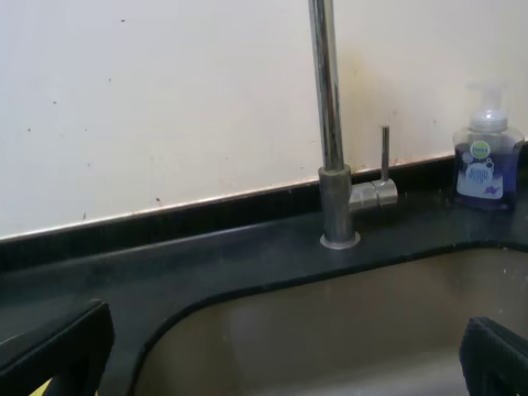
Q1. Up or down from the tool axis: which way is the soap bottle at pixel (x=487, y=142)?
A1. down

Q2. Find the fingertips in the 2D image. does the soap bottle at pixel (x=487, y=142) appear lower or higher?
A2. higher

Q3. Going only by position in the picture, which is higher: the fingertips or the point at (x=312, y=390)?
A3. the fingertips

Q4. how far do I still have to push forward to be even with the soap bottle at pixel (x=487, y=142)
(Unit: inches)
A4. 15 inches

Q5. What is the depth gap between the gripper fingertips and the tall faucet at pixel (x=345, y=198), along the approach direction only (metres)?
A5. 0.30 metres

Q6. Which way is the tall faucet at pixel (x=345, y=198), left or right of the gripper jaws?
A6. right

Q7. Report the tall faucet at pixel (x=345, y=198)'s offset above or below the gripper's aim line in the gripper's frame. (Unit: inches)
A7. down 5 inches

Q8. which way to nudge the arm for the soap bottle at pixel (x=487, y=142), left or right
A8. right

